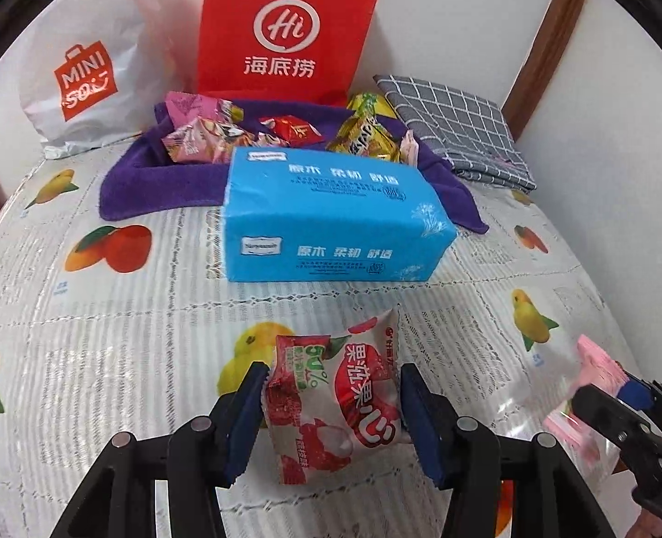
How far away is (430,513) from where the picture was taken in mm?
106

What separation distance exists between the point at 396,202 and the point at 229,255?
0.361ft

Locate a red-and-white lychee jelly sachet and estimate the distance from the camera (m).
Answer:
(333, 401), 0.095 m

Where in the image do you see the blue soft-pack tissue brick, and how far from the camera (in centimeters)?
(333, 215), 16.1 centimeters

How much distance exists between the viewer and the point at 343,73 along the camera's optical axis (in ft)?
1.126

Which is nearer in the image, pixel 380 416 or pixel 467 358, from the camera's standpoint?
pixel 380 416

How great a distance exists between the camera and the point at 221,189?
218 millimetres

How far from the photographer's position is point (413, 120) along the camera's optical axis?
384mm

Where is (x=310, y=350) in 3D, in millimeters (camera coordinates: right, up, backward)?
(-8, -32, -109)

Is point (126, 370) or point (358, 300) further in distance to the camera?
point (358, 300)

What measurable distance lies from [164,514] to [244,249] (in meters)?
0.154

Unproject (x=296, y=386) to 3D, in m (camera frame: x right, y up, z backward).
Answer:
(-0.013, -0.044, -0.100)

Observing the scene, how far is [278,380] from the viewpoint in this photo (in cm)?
10.3

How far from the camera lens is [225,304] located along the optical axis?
169mm

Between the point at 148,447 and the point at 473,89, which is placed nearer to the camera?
the point at 148,447

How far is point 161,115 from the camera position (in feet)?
0.945

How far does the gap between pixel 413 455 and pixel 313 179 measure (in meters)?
0.174

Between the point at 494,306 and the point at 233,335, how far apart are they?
0.712 feet

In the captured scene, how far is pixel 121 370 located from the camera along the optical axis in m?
0.122

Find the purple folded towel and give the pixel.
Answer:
(162, 183)
